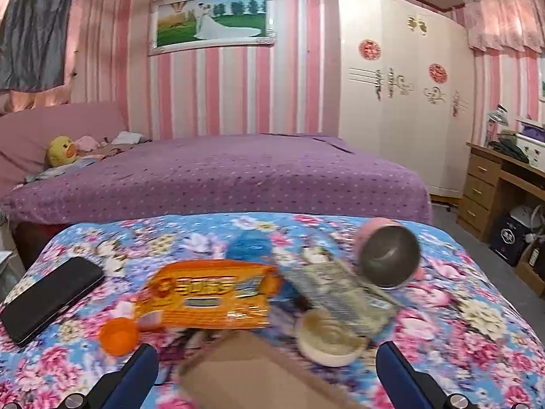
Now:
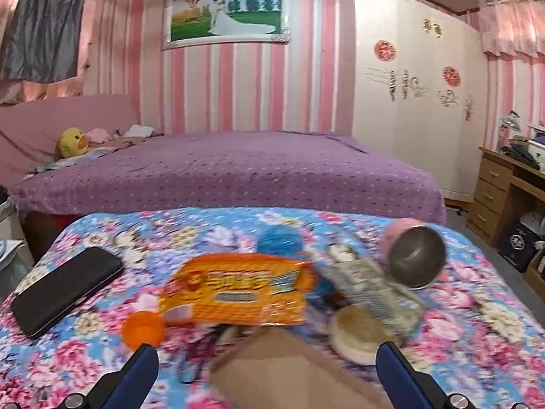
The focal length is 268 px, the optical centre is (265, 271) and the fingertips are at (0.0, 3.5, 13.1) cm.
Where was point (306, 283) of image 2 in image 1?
[271, 287]
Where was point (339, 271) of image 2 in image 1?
[304, 274]
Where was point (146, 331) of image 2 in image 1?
[122, 336]
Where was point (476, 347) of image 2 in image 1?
[453, 345]
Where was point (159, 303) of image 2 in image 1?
[134, 310]
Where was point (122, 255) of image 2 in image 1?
[103, 264]
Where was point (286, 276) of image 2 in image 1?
[250, 281]
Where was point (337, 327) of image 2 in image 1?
[304, 329]
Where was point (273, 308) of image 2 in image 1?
[237, 312]
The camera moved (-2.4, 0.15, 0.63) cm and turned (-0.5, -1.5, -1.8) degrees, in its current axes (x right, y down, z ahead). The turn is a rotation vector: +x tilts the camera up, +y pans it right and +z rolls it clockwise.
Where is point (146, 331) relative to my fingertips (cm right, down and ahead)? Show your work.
Match in image 1: (122, 336)
Lens distortion: too large to triangulate
Depth ≈ 21.3 cm
Right of the camera ≈ -10.4 cm
Down from the camera ≈ 5.2 cm
Offset = (right, down, depth) - fingertips = (-10.4, 5.2, 21.3) - (0.0, 3.5, 13.1) = (-10.4, 1.7, 8.2) cm
Is that point where the fingertips would close? no
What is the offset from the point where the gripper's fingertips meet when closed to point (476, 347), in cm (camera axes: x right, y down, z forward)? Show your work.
Match in image 1: (453, 345)
Lens distortion: too large to triangulate
Depth ≈ 19.9 cm
Right of the camera ≈ 21.3 cm
Down from the camera ≈ 7.6 cm
Offset = (right, down, depth) - fingertips = (21.3, 7.6, 19.9) - (0.0, 3.5, 13.1) = (21.3, 4.1, 6.8) cm
Is that point where the fingertips would close? no
